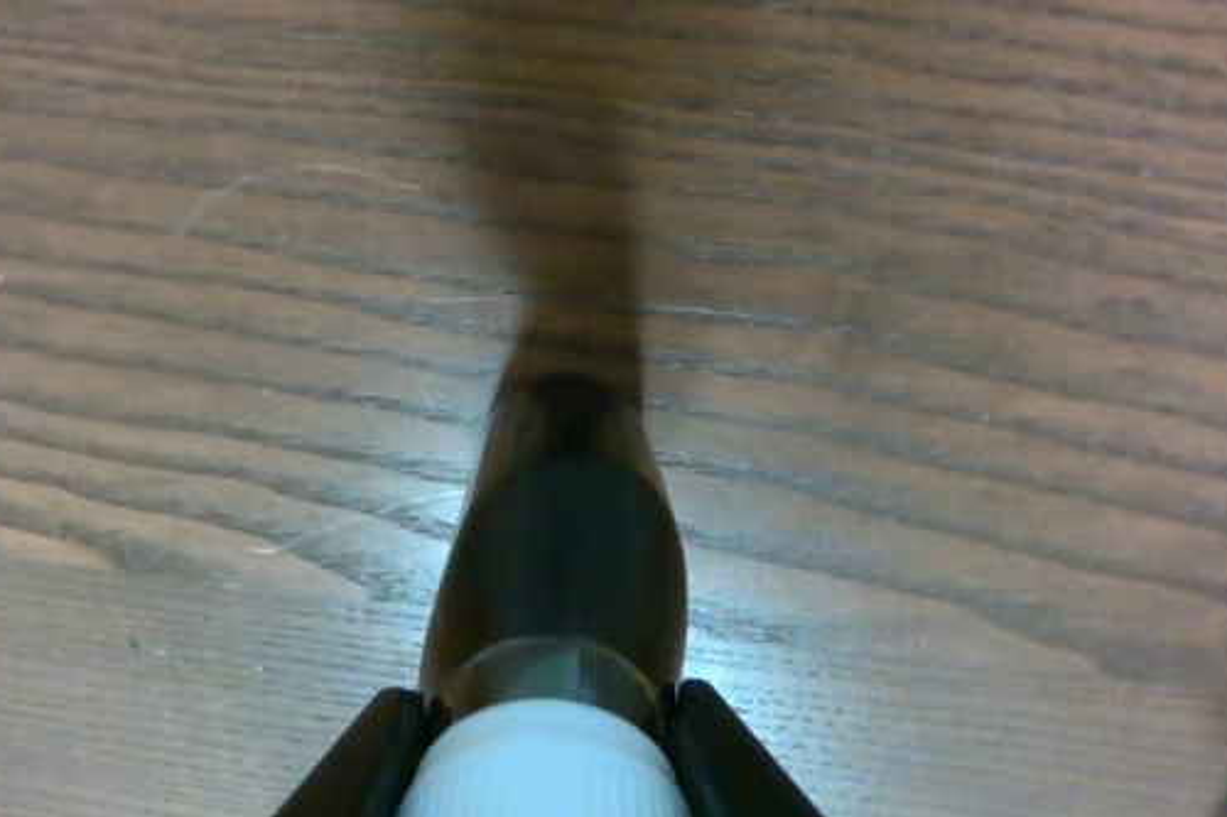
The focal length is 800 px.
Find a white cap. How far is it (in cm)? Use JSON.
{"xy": [543, 801], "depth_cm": 6.9}
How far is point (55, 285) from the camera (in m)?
0.17
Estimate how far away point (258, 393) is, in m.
0.17
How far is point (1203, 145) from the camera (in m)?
0.14
